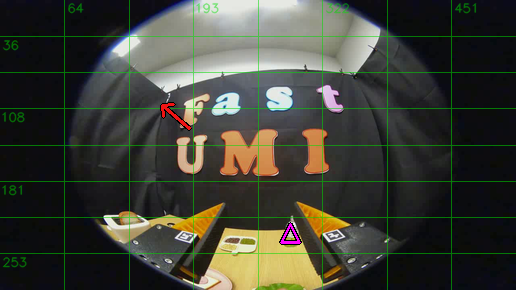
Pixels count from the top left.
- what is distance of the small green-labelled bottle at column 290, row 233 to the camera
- around 40.8 cm
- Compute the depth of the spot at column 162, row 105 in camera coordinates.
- around 108.2 cm
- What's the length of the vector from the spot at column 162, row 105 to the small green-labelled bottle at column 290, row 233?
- around 168.7 cm
